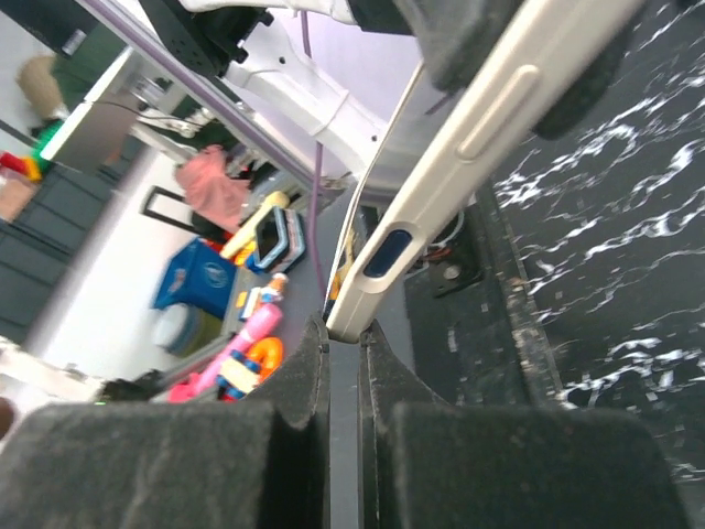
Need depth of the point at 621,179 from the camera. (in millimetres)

approximately 443 mm

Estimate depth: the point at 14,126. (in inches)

approximately 100.6 in

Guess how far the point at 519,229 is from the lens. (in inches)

approximately 19.8 in

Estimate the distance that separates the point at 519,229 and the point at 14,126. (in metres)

approximately 3.130 m

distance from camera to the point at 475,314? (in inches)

approximately 19.2 in

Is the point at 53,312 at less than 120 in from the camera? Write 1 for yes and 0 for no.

1

